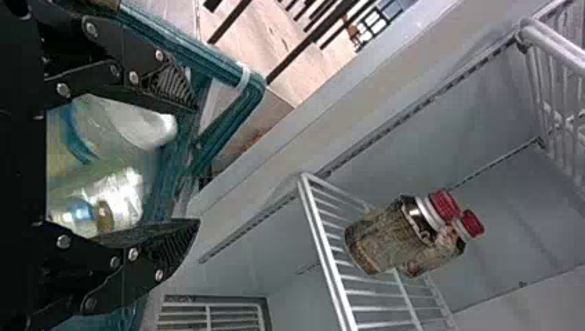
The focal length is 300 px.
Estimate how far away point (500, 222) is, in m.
0.531
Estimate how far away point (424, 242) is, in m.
0.319
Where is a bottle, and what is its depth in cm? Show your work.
Position in the image: (395, 232)
Opposite edges: (350, 256), (455, 201)
Apparent span = √((455 - 350)² + (256 - 201)²) = 119 px
Actual span ≈ 12.9 cm
Distance from the camera = focal length · actual span / apparent span = 300 · 12.9 / 119 = 32.5 cm
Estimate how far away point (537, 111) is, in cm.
41.7
